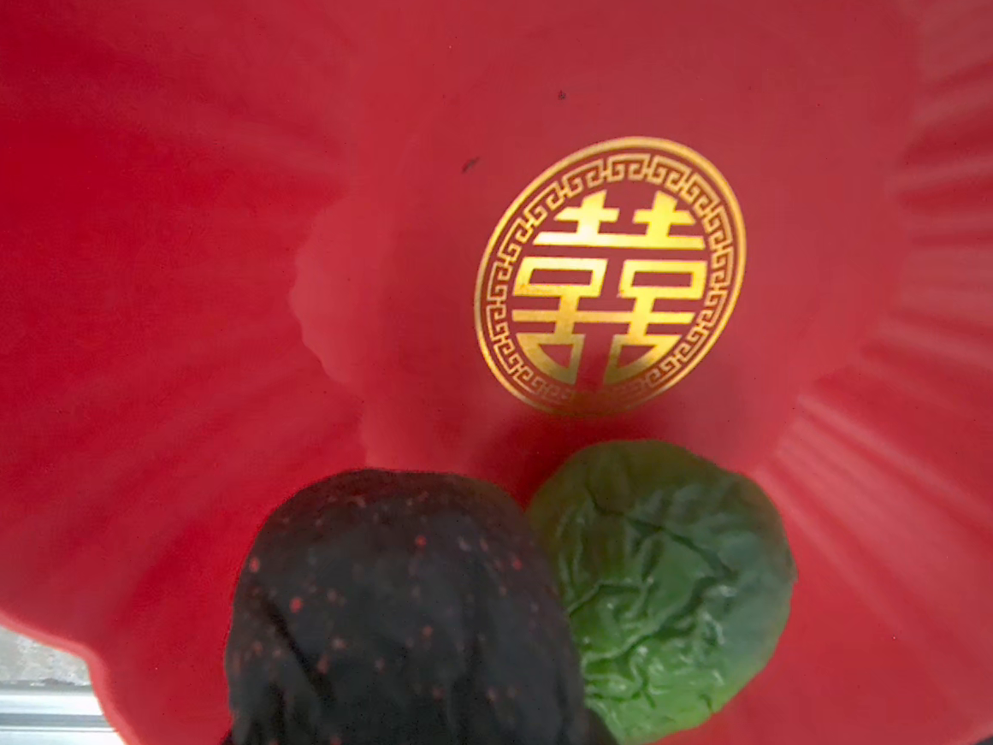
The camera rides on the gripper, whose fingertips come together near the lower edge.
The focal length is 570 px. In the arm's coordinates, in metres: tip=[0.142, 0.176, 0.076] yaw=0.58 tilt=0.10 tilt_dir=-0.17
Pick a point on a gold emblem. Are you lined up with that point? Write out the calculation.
Gold emblem: at (611, 267)
Where the gripper would land: (410, 484)
Gap right in the image: about 0.044 m
Gap up in the image: about 0.055 m
Image right, in the arm's axes = (cos(yaw), sin(yaw)) = (cos(0.58), sin(0.58)) = (0.836, 0.548)
Image up, in the arm's axes = (-sin(yaw), cos(yaw)) = (-0.548, 0.836)
Move = gap right * image right + gap up * image up = 0.044 * (0.836, 0.548) + 0.055 * (-0.548, 0.836) = (0.007, 0.070) m
New position = tip + move = (0.142, 0.176) + (0.007, 0.070) = (0.149, 0.246) m
Length of the move = sqrt(0.007^2 + 0.070^2) = 0.070 m
Lined up (within 0.02 m)? 0.070 >= 0.02, so no
